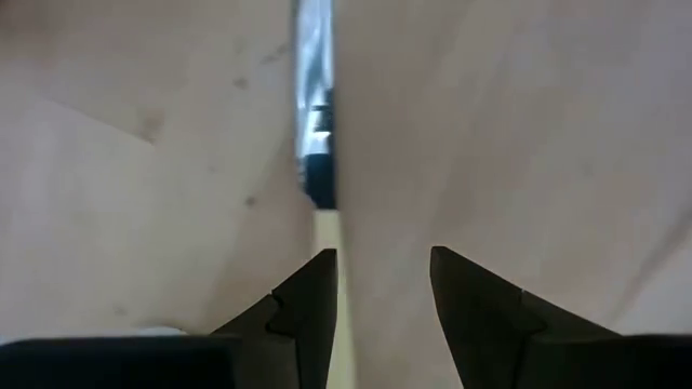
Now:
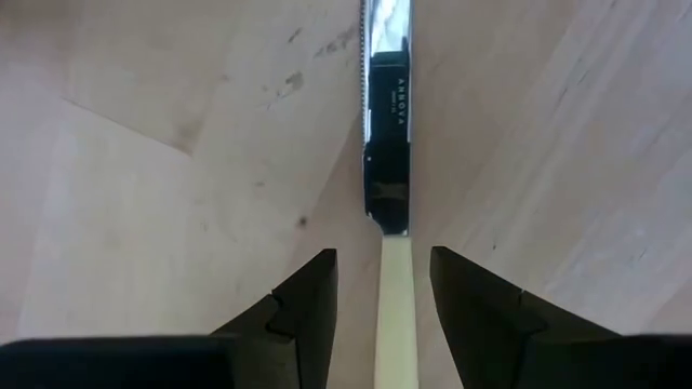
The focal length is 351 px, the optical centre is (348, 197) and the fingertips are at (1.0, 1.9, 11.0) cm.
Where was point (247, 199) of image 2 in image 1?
[200, 183]
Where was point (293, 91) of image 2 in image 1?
[240, 92]
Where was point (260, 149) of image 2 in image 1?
[212, 140]
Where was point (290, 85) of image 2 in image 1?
[238, 88]
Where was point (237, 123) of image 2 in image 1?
[194, 118]
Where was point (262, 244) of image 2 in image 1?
[213, 222]
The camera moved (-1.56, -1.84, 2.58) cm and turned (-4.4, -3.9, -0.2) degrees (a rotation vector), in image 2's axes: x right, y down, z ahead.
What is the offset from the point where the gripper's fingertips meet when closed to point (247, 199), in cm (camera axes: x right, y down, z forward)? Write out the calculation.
In image 1: (200, 183)
Lens distortion: small
Corrected for the turn = (200, 183) rotated by (4.4, 3.9, 0.2) degrees = (227, 156)
Parallax in y = 156 − 199 = -43 px
Pixels from centre = 156 − 197 = -41 px
Depth = (focal length × move down − pixels from centre × move ahead) / parallax = (351 × (-1.84) − (-41) × 2.58) / (-43) = (-645.84 − (-105.78)) / (-43) = -540.06 / (-43) = 12.6 cm
Right of the camera = (x − centre x) × depth / focal length = (247 − 348) × 12.6 / 351 = -3.6 cm
Down from the camera = (y − centre y) × depth / focal length = (199 − 197) × 12.6 / 351 = 0.1 cm
Offset = (right, down, depth) − fingertips = (-3.6, 0.1, 12.6) − (1.0, 1.9, 11.0) = (-4.6, -1.8, 1.6) cm
Would the fingertips close on that exact spot? no
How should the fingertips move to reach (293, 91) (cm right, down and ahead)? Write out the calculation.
In image 1: (240, 92)
Lens distortion: small
Corrected for the turn = (240, 92) rotated by (4.4, 3.9, 0.2) degrees = (264, 64)
Parallax in x = 264 − 293 = -29 px
Pixels from centre = 264 − 348 = -84 px
Depth = (focal length × move right − pixels from centre × move ahead) / parallax = (351 × (-1.56) − (-84) × 2.58) / (-29) = (-547.56 − (-216.72)) / (-29) = -330.84 / (-29) = 11.4 cm
Right of the camera = (x − centre x) × depth / focal length = (293 − 348) × 11.4 / 351 = -1.8 cm
Down from the camera = (y − centre y) × depth / focal length = (91 − 197) × 11.4 / 351 = -3.4 cm
Offset = (right, down, depth) − fingertips = (-1.8, -3.4, 11.4) − (1.0, 1.9, 11.0) = (-2.8, -5.3, 0.4) cm
Would the fingertips close on that exact spot? no
